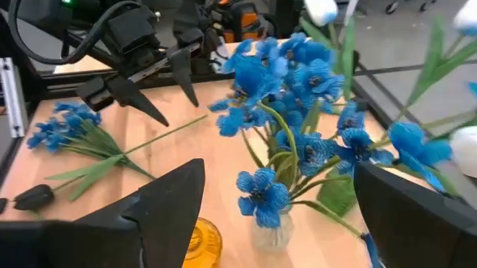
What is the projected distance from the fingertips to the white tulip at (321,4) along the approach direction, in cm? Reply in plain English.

The axial distance from the jaws to the white tulip at (321,4) is 25.0 centimetres.

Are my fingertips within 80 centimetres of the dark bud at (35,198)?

yes

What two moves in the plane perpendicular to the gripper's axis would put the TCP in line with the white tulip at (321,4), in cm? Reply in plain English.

To center the white tulip at (321,4) on the tool axis, the gripper moves 6.7 centimetres to the right and 8.1 centimetres up.

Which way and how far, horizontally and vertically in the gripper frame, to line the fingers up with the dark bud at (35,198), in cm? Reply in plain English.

Aligning the claw with the dark bud at (35,198) in the gripper's own frame takes 34.1 centimetres to the left and 18.3 centimetres down.

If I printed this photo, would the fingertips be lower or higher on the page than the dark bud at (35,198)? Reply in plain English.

In the photo, the fingertips appear higher than the dark bud at (35,198).

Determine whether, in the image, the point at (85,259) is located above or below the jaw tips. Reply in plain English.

In the image, the point at (85,259) is below the jaw tips.

